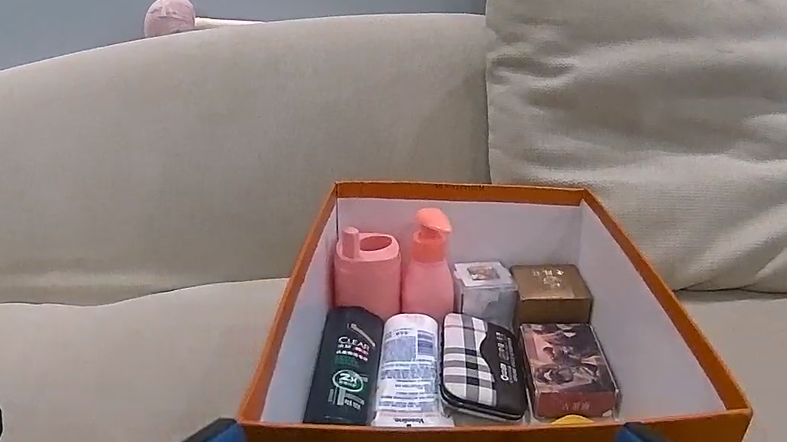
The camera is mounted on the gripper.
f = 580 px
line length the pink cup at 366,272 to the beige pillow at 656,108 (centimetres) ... 29
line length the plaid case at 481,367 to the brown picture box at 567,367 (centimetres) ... 6
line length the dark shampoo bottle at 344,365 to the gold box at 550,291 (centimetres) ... 16
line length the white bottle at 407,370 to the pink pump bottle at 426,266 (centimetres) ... 8
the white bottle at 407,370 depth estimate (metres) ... 0.37
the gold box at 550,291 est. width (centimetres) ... 5
